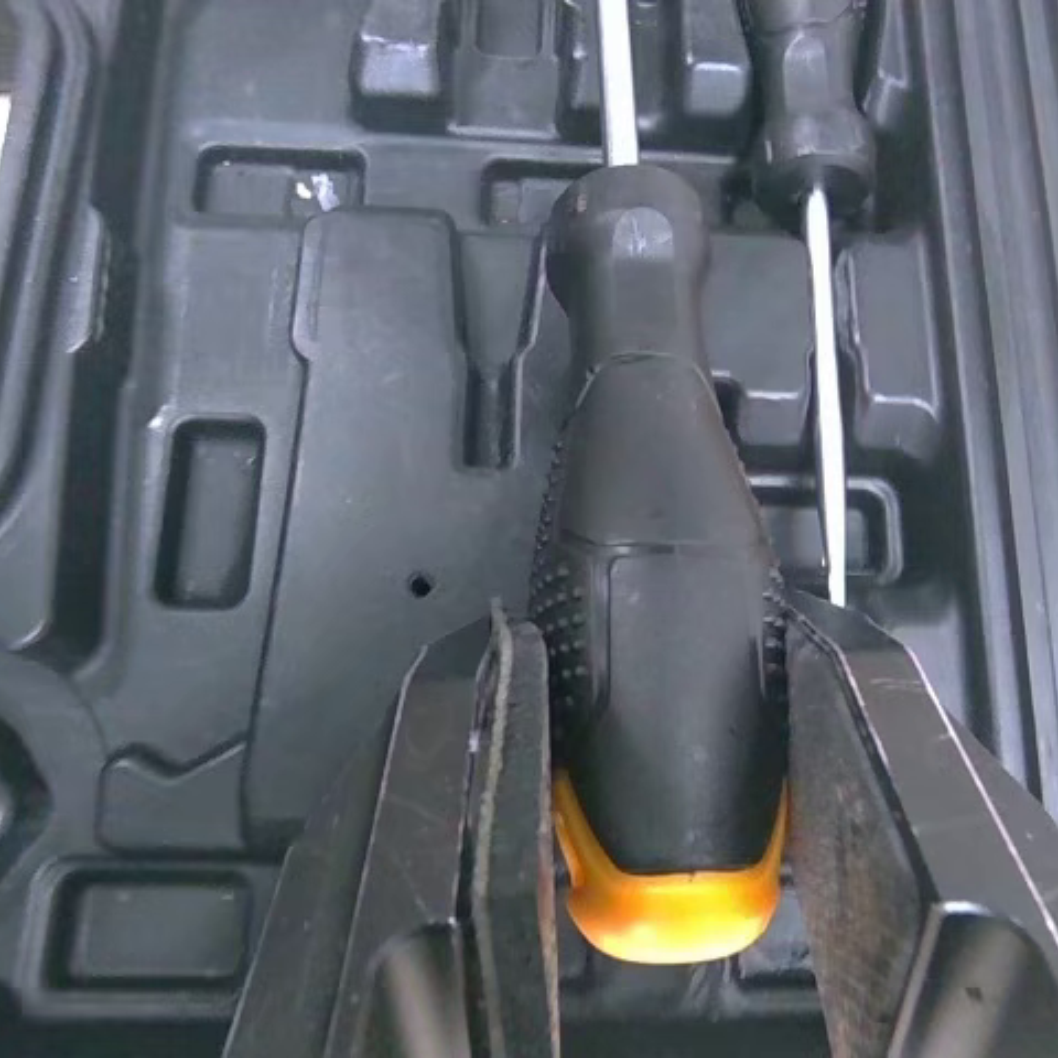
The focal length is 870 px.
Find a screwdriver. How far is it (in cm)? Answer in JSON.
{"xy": [653, 600], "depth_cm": 8.1}
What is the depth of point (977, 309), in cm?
13.4
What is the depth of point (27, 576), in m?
0.120
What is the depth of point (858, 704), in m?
0.070
